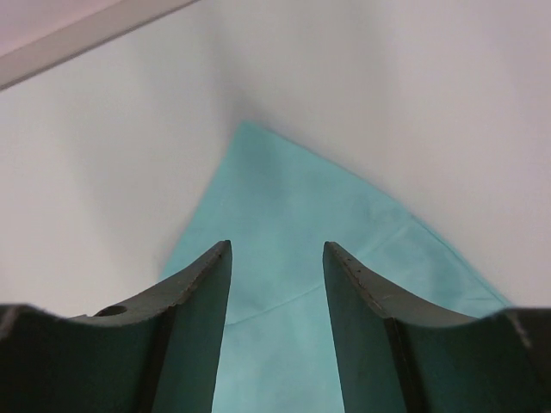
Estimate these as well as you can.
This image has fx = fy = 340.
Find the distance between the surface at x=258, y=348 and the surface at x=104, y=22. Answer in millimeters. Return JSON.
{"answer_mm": 285}

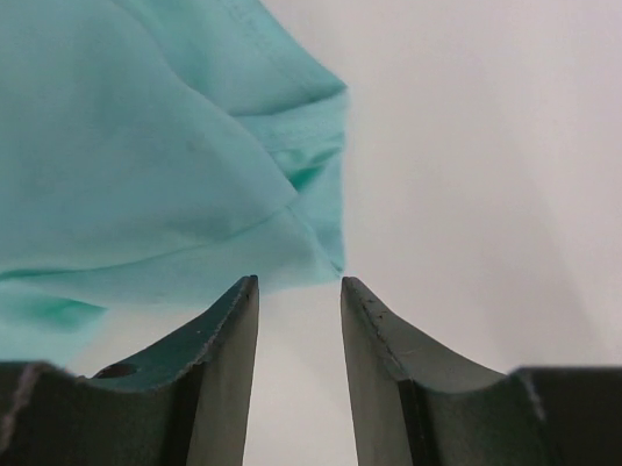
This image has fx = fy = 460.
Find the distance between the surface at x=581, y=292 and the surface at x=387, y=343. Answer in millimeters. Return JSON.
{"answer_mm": 213}

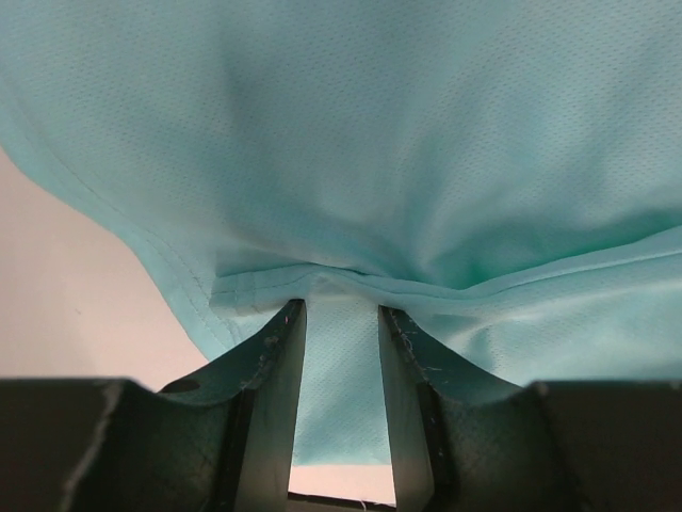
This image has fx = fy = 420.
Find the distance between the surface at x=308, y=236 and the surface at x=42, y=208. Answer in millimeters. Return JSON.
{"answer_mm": 97}

